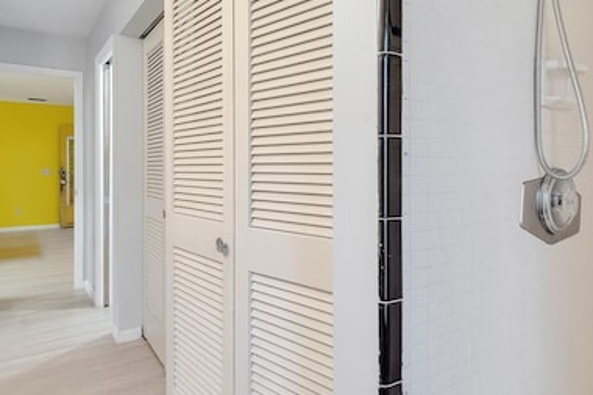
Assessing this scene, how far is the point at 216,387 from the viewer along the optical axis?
150 cm

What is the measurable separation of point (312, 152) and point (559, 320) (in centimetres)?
83

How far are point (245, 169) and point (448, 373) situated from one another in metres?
0.73

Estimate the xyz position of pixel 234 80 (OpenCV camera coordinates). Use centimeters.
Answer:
(-19, -36, 128)

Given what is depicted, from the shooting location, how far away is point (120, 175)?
9.17 feet

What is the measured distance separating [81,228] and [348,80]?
391cm

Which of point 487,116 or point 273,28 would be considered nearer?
point 487,116

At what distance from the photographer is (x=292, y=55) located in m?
1.11

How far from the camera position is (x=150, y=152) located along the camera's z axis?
2.64 m

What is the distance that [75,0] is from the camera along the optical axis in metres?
3.03

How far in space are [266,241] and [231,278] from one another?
22cm

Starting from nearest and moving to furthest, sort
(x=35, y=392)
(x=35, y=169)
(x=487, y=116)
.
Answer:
1. (x=487, y=116)
2. (x=35, y=392)
3. (x=35, y=169)

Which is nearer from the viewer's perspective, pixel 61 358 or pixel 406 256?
pixel 406 256

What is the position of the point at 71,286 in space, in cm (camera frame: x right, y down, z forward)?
(-216, 83, 413)

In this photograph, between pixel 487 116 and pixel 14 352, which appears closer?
pixel 487 116

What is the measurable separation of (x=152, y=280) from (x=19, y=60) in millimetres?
2498

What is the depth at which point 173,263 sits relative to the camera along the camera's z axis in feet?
5.67

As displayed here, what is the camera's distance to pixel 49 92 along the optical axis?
6578mm

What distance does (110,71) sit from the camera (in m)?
3.22

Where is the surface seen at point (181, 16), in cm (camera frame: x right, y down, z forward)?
(-44, -70, 158)

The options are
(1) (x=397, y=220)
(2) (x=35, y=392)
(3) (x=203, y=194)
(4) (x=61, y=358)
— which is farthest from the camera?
(4) (x=61, y=358)

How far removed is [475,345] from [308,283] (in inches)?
15.7

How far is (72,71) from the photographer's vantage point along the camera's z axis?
3.89 meters
